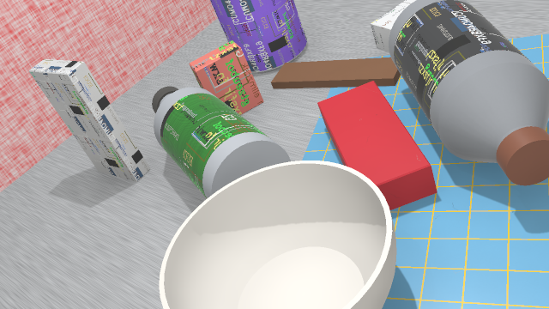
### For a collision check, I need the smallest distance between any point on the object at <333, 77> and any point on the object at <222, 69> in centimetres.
1.5

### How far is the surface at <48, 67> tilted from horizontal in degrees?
1

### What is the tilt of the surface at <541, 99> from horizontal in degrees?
68

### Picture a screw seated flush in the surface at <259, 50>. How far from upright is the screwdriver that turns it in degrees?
90

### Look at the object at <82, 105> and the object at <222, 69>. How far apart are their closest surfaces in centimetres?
7.3

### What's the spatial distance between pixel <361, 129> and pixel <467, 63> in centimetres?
8.7

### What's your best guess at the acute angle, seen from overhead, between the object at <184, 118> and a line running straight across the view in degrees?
59

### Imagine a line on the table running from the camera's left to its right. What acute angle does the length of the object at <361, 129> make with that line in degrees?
80

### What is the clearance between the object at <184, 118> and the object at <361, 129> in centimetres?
3.3

